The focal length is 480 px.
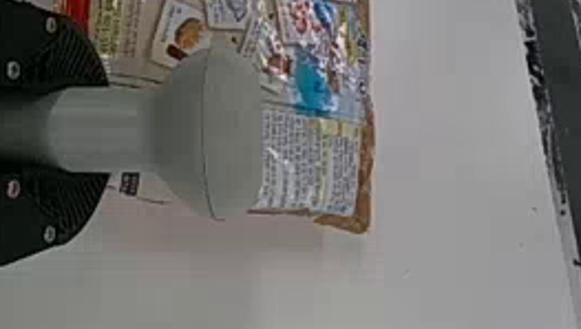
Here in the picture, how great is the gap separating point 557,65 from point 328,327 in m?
2.13

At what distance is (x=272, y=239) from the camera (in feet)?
1.07

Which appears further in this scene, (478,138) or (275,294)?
(478,138)

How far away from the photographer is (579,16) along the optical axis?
227.1cm

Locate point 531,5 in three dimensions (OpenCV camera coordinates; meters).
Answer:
(1.026, -0.683, 2.063)

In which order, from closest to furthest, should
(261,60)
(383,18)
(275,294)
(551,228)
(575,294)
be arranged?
1. (261,60)
2. (275,294)
3. (383,18)
4. (551,228)
5. (575,294)

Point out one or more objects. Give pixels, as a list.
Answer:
- barcode scanner [219, 133]

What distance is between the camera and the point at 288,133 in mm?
286

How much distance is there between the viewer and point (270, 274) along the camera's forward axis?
1.052ft

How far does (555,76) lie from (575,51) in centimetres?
24.8

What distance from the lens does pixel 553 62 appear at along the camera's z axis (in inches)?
81.02

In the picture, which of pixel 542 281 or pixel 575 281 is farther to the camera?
pixel 575 281

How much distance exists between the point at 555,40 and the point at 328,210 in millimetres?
2196

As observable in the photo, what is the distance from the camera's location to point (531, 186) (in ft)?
1.61

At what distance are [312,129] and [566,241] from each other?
6.103ft

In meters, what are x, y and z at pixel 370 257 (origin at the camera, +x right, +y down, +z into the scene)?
(0.058, 0.068, 0.367)

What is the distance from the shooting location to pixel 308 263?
33.8cm

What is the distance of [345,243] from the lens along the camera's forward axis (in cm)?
35.8
